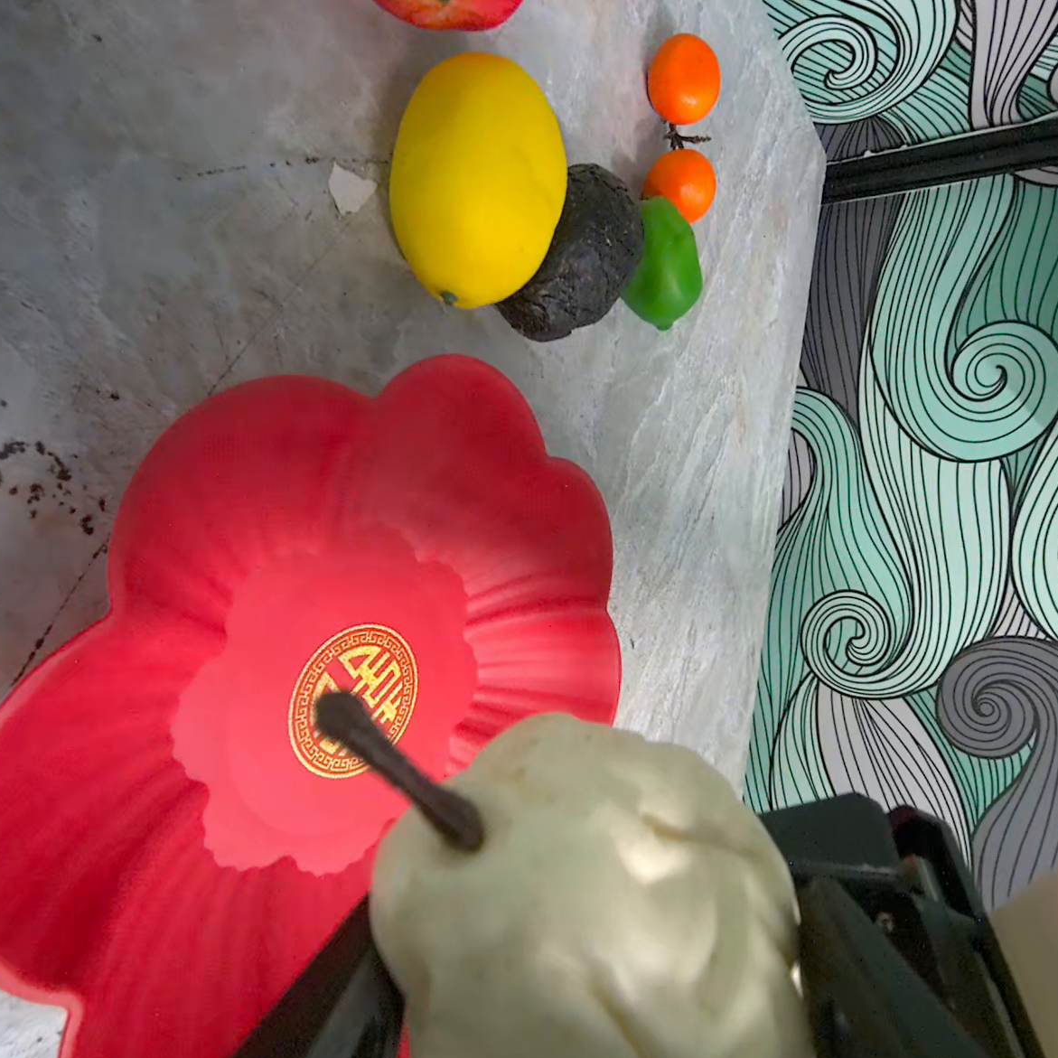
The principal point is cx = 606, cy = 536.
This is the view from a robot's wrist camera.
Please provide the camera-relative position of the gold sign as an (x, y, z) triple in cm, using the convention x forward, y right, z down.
(25.3, -9.6, 4.2)
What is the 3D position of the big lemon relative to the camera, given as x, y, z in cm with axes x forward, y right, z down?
(20.8, -4.0, -12.8)
